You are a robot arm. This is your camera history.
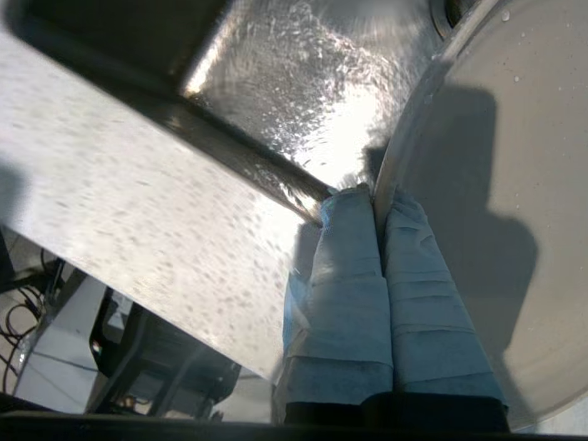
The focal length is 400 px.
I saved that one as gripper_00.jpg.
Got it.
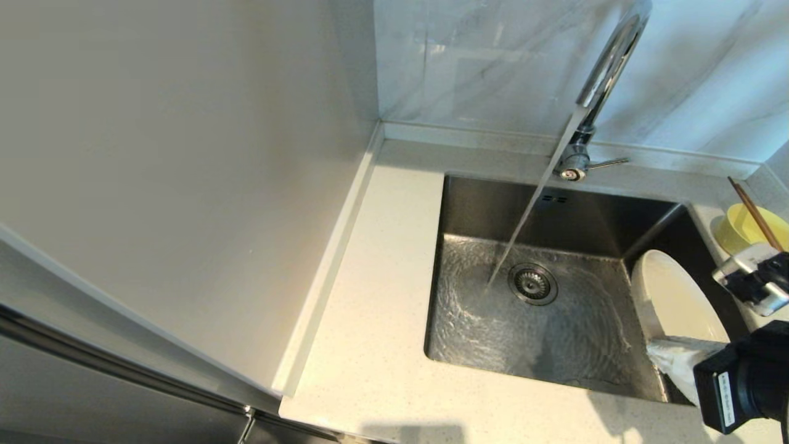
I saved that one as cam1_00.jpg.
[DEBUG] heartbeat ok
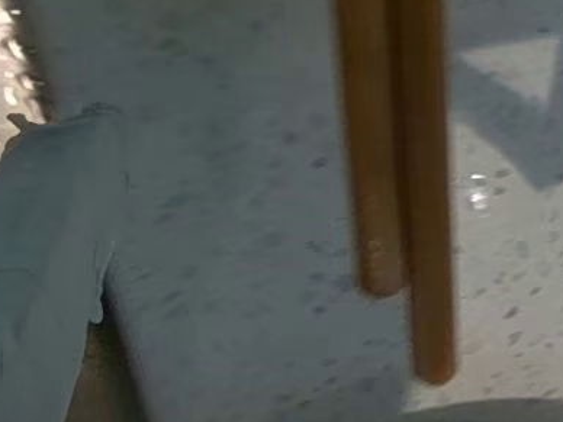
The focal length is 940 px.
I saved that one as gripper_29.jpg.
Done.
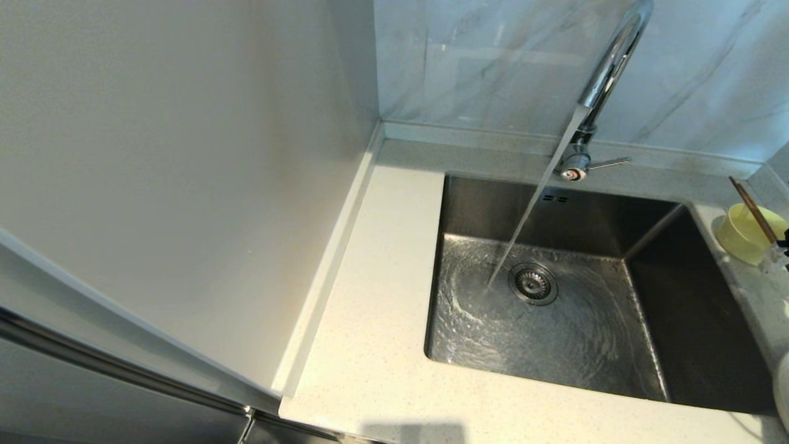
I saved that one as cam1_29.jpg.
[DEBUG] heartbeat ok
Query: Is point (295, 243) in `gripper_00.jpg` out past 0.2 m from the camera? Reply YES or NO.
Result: YES
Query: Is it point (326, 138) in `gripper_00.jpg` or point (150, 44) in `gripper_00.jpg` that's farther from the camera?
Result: point (326, 138) in `gripper_00.jpg`
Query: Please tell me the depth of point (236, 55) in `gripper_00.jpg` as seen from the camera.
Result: approximately 0.449 m
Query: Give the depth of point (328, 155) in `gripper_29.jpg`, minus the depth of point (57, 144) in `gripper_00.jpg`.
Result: -0.045 m
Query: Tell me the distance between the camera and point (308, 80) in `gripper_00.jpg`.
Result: approximately 0.451 m
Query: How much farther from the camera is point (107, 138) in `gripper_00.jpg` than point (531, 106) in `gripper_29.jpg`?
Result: 0.044 m
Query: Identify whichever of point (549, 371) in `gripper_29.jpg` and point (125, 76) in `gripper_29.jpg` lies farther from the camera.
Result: point (549, 371) in `gripper_29.jpg`
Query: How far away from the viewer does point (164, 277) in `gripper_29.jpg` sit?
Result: approximately 0.197 m
